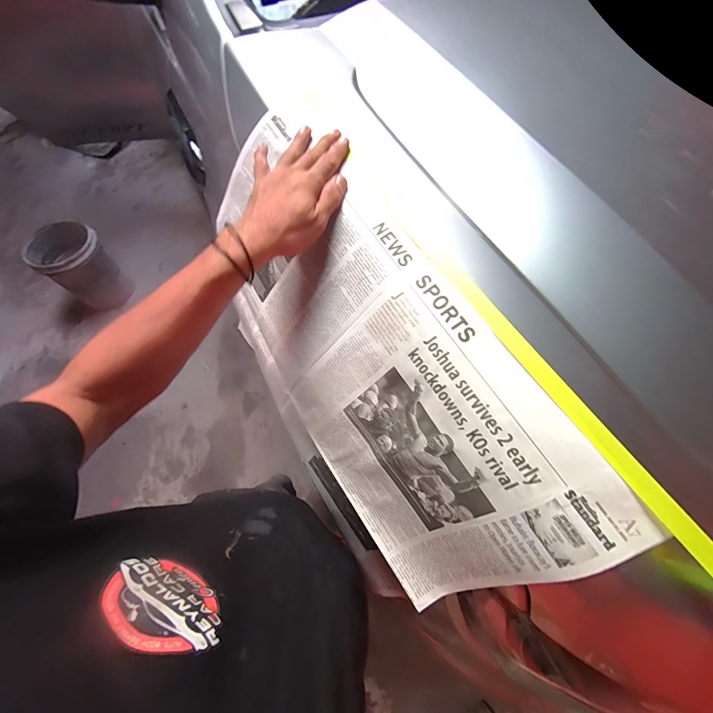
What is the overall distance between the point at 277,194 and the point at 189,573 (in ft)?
1.19

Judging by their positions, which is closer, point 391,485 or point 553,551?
point 553,551

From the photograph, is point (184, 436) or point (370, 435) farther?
point (184, 436)

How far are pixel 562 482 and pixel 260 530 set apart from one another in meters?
0.32

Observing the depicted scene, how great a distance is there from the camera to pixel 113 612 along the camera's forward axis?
19.0 cm

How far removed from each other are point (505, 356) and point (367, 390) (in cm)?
15.6

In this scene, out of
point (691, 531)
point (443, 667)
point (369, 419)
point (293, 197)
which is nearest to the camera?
point (691, 531)

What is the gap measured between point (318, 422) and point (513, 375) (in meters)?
0.25

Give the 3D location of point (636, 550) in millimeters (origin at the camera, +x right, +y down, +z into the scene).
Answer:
(227, 158, 261)

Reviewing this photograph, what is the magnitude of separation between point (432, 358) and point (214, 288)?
0.776 feet

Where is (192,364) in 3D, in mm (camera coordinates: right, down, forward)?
(-812, 41, 1590)

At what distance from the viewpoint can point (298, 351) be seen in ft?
1.45

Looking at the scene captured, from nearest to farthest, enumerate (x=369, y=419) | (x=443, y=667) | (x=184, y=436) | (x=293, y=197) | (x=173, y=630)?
(x=173, y=630) < (x=293, y=197) < (x=369, y=419) < (x=443, y=667) < (x=184, y=436)

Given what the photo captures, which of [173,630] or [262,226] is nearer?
[173,630]

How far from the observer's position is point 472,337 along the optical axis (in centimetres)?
31.9

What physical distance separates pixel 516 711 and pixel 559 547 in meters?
1.25

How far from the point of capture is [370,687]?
1.03 meters

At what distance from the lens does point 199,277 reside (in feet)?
1.07

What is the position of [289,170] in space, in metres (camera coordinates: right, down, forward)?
(-0.075, -0.209, 0.360)

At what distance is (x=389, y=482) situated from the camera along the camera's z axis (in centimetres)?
39.6

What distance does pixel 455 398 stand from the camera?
0.32 meters

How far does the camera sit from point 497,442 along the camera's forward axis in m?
0.30

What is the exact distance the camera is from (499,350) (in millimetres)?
312
